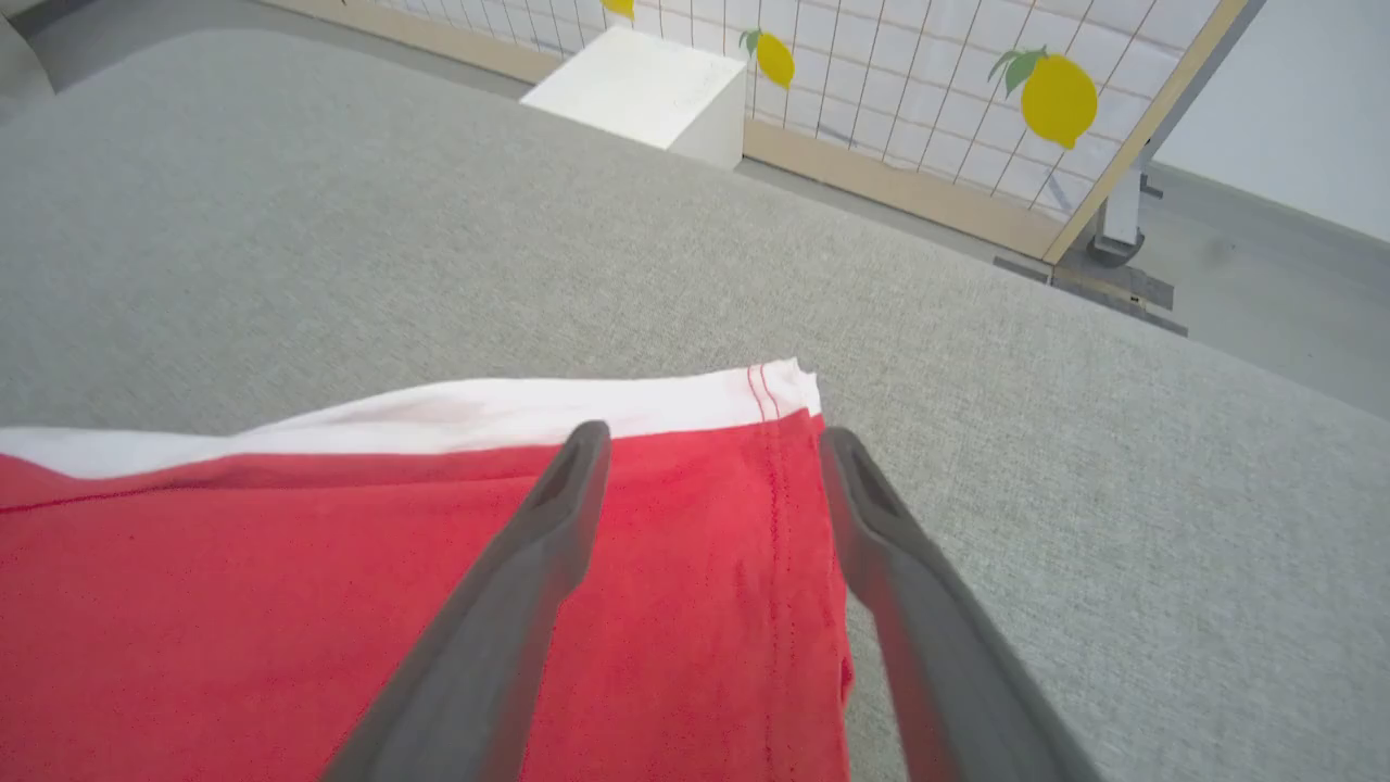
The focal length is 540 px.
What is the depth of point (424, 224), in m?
0.24
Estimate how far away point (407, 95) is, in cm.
30.7
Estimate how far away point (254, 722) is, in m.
0.13
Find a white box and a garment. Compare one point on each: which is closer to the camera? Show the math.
White box: at (642, 86), depth ≈ 68.2 cm
Garment: at (273, 608), depth ≈ 14.5 cm
Comparison: 14.5 < 68.2
Closer: garment
